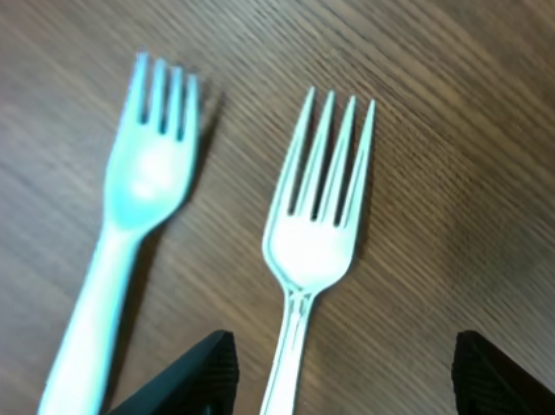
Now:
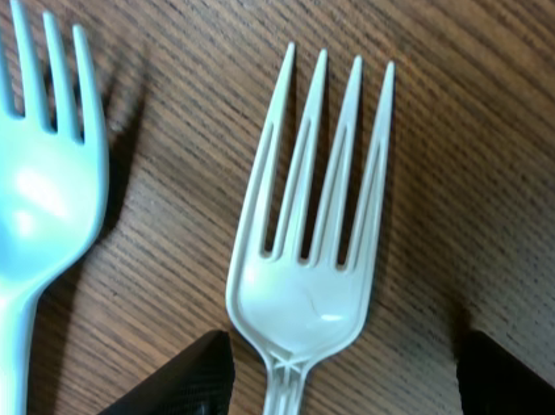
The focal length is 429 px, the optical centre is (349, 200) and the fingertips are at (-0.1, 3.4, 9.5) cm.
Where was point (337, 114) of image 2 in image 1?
[338, 130]
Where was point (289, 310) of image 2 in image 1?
[303, 254]
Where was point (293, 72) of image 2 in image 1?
[313, 104]
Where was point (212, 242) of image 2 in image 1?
[253, 211]
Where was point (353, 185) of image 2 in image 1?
[346, 175]
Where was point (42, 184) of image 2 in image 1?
[152, 167]
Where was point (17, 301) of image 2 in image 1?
[123, 246]
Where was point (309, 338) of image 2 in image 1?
[314, 277]
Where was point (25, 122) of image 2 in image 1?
[147, 127]
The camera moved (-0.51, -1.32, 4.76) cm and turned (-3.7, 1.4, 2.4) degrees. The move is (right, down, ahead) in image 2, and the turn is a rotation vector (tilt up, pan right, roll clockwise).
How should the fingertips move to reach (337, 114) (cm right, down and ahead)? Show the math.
Match in image 1: (338, 130)
Lens distortion: small
Without the rotation = (338, 130) rotated by (3.7, -1.4, -2.4) degrees = (324, 102)
Parallax in x = 324 − 337 = -13 px
Pixels from centre = 324 − 349 = -25 px
Depth = (focal length × move right − pixels from centre × move ahead) / parallax = (429 × (-0.51) − (-25) × 4.76) / (-13) = (-218.79 − (-119)) / (-13) = -99.79 / (-13) = 7.7 cm
Right of the camera = (x − centre x) × depth / focal length = (337 − 349) × 7.7 / 429 = -0.2 cm
Down from the camera = (y − centre y) × depth / focal length = (114 − 200) × 7.7 / 429 = -1.5 cm
From the fingertips = (right, down, depth) − fingertips = (-0.2, -1.5, 7.7) − (-0.1, 3.4, 9.5) = (-0.1, -4.9, -1.8) cm
Would closing now pinch that exact spot? no
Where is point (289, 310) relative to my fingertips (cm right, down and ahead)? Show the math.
Match in image 1: (303, 254)
Lens distortion: small
Without the rotation = (303, 254) rotated by (3.7, -1.4, -2.4) degrees = (294, 228)
Parallax in y = 228 − 310 = -82 px
Pixels from centre = 228 − 200 = 28 px
Depth = (focal length × move down − pixels from centre × move ahead) / parallax = (429 × (-1.32) − 28 × 4.76) / (-82) = (-566.28 − 133.28) / (-82) = -699.56 / (-82) = 8.5 cm
Right of the camera = (x − centre x) × depth / focal length = (289 − 349) × 8.5 / 429 = -1.2 cm
Down from the camera = (y − centre y) × depth / focal length = (310 − 200) × 8.5 / 429 = 2.2 cm
From the fingertips = (right, down, depth) − fingertips = (-1.2, 2.2, 8.5) − (-0.1, 3.4, 9.5) = (-1.1, -1.2, -1.0) cm
Would closing now pinch that exact spot? maybe
